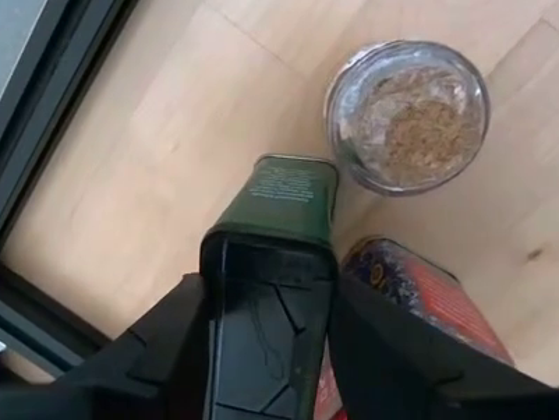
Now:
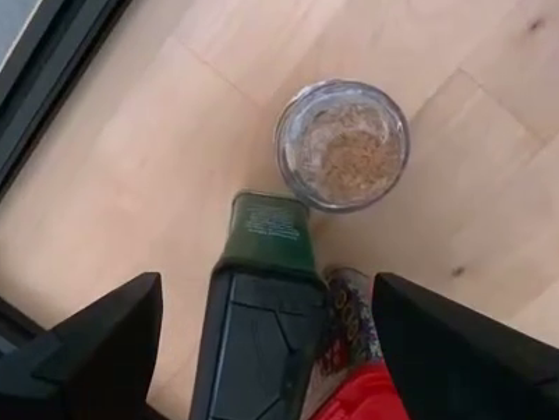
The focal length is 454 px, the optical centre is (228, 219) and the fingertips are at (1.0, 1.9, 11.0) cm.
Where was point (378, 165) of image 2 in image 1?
[452, 139]
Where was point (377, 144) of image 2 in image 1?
[451, 115]
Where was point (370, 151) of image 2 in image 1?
[442, 124]
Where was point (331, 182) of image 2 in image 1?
[395, 162]
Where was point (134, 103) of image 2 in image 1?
[167, 79]
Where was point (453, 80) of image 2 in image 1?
[534, 33]
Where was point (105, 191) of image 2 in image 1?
[139, 177]
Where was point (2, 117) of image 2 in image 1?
[28, 100]
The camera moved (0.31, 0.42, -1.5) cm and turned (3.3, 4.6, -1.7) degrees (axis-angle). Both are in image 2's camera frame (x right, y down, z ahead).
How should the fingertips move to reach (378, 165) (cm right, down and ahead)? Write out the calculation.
Same point in image 1: (452, 139)
Lens distortion: small
With the camera's turn undone = (452, 139) rotated by (-3.3, -4.6, 1.7) degrees = (409, 174)
Parallax in x = 409 − 378 = 31 px
Pixels from centre = 409 − 228 = 181 px
Depth = (focal length × move right − pixels from centre × move ahead) ÷ parallax = (454 × 0.31 − 181 × (-1.5)) ÷ 31 = (140.74 − (-271.5)) ÷ 31 = 412.24 ÷ 31 = 13.3 cm
Right of the camera = (x − centre x) × depth ÷ focal length = (378 − 228) × 13.3 ÷ 454 = 4.4 cm
Down from the camera = (y − centre y) × depth ÷ focal length = (165 − 219) × 13.3 ÷ 454 = -1.6 cm
Offset = (right, down, depth) − fingertips = (4.4, -1.6, 13.3) − (1.0, 1.9, 11.0) = (3.4, -3.5, 2.3) cm
Between the fingers? no
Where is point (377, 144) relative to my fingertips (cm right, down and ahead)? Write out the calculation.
Same point in image 1: (451, 115)
Lens distortion: small
With the camera's turn undone = (451, 115) rotated by (-3.3, -4.6, 1.7) degrees = (408, 151)
Parallax in x = 408 − 377 = 31 px
Pixels from centre = 408 − 228 = 180 px
Depth = (focal length × move right − pixels from centre × move ahead) ÷ parallax = (454 × 0.31 − 180 × (-1.5)) ÷ 31 = (140.74 − (-270)) ÷ 31 = 410.74 ÷ 31 = 13.2 cm
Right of the camera = (x − centre x) × depth ÷ focal length = (377 − 228) × 13.2 ÷ 454 = 4.3 cm
Down from the camera = (y − centre y) × depth ÷ focal length = (144 − 219) × 13.2 ÷ 454 = -2.2 cm
Offset = (right, down, depth) − fingertips = (4.3, -2.2, 13.2) − (1.0, 1.9, 11.0) = (3.3, -4.1, 2.2) cm
Between the fingers? no
